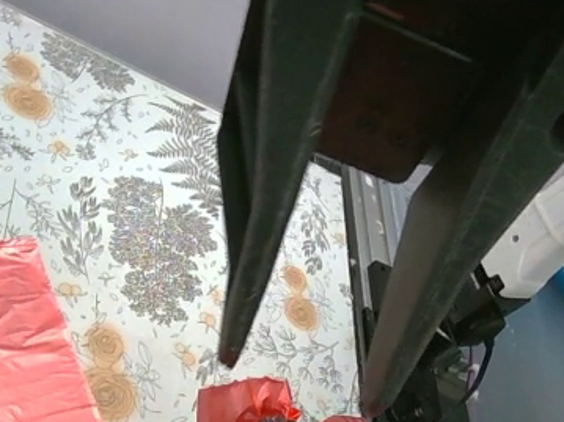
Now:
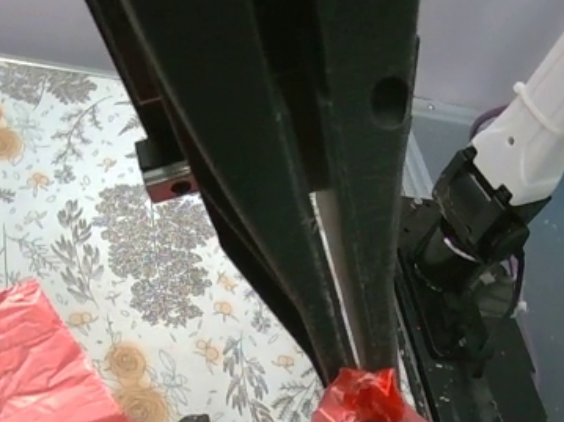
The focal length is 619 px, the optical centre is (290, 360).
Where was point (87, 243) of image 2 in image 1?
[92, 221]
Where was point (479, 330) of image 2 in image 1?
[436, 405]
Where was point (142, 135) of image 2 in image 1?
[166, 140]
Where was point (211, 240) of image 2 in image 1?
[210, 254]
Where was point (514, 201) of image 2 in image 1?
[504, 292]
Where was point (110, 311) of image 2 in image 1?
[100, 291]
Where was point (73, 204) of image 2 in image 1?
[87, 181]
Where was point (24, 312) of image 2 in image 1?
[15, 267]
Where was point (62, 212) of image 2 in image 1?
[75, 185]
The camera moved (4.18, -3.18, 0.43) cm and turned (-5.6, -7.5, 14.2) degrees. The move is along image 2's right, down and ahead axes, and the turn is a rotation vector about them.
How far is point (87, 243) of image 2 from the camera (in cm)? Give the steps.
Same point in image 1: (92, 221)
Lens distortion: small
With the camera's turn undone = (92, 221) rotated by (5.6, 7.5, -14.2) degrees = (139, 206)
Disparity in x = 139 − 87 = 52 px
Pixels from centre = 139 − 290 = -151 px
Depth = (focal length × move right − pixels from centre × move ahead) ÷ disparity = (619 × 4.18 − (-151) × 0.43) ÷ 52 = (2587.42 − (-64.93)) ÷ 52 = 2652.35 ÷ 52 = 51.0 cm
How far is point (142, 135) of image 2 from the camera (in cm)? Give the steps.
Same point in image 1: (166, 140)
Lens distortion: small
With the camera's turn undone = (166, 140) rotated by (5.6, 7.5, -14.2) degrees = (187, 104)
Disparity in x = 187 − 142 = 45 px
Pixels from centre = 187 − 290 = -103 px
Depth = (focal length × move right − pixels from centre × move ahead) ÷ disparity = (619 × 4.18 − (-103) × 0.43) ÷ 45 = (2587.42 − (-44.29)) ÷ 45 = 2631.71 ÷ 45 = 58.5 cm
